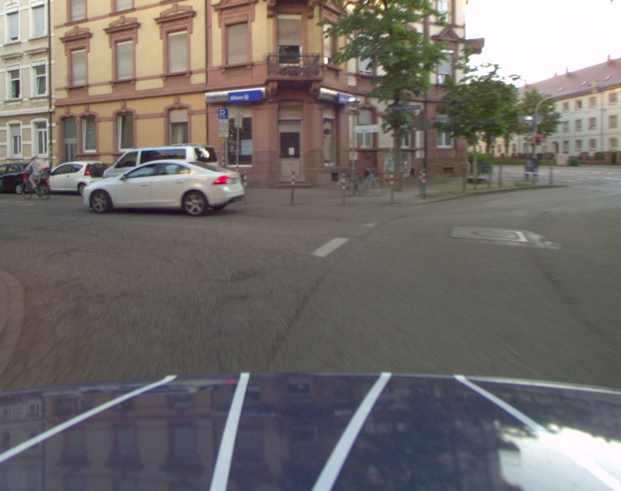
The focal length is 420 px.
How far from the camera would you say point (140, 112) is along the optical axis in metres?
19.3

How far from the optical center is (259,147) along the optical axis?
1754cm

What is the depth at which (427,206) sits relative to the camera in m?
14.0

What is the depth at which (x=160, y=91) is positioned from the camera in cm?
1865

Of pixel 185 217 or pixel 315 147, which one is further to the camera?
pixel 315 147

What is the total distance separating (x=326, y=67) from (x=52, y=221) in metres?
12.9

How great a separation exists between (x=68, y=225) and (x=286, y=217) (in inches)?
217

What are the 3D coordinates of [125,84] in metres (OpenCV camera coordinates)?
(-9.48, -8.08, 19.22)

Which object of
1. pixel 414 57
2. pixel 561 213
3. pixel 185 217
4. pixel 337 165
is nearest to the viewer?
pixel 185 217

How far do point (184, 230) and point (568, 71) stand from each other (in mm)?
84097

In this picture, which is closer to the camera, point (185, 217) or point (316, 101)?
point (185, 217)

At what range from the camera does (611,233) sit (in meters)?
9.81

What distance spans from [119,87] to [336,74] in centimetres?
1108

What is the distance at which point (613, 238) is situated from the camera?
9.21 m

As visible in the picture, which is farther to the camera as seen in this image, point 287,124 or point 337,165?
point 337,165

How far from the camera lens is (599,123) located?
2463 inches

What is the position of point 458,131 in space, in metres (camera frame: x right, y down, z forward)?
(7.03, -5.54, 20.83)

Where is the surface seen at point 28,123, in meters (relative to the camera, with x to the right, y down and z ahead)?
(-16.84, -7.03, 21.91)

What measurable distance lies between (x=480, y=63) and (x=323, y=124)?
26.4ft

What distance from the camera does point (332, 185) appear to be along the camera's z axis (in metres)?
19.2

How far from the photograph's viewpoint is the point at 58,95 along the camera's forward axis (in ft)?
68.0

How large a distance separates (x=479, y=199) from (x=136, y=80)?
1629 centimetres

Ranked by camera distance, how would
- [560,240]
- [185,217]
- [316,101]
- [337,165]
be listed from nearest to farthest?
[560,240] → [185,217] → [316,101] → [337,165]
